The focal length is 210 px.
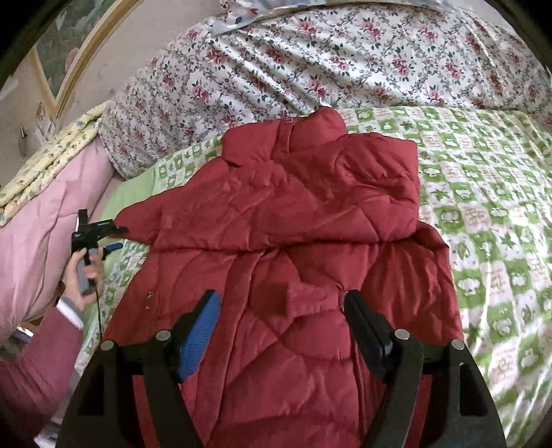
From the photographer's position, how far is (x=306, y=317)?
18.3 centimetres

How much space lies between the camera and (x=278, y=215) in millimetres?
265

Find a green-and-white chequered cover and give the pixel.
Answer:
(489, 206)

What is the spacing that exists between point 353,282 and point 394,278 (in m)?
0.040

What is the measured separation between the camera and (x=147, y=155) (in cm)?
59.6

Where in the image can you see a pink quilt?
(41,214)

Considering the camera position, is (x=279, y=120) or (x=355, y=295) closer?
(x=355, y=295)

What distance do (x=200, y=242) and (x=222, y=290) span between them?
9.0 centimetres

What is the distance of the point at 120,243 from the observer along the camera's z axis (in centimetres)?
47.4

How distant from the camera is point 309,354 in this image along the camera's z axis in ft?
0.533

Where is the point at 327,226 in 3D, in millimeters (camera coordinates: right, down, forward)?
(51, -11, 226)

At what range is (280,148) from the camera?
380 millimetres

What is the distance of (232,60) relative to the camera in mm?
354

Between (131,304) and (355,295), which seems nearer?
(355,295)

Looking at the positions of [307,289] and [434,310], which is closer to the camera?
[434,310]

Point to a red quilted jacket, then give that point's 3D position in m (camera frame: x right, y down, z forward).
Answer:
[293,214], at (0.017, -0.027, 0.256)

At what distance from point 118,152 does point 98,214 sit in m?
0.262

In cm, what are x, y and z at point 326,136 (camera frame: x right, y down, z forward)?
(8.3, -17.8, 34.3)

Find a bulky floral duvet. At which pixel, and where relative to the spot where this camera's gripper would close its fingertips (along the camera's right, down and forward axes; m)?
(310, 62), offset (0.064, -0.405, 0.205)

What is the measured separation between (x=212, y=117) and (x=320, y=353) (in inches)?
22.19

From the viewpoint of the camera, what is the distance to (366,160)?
247 mm
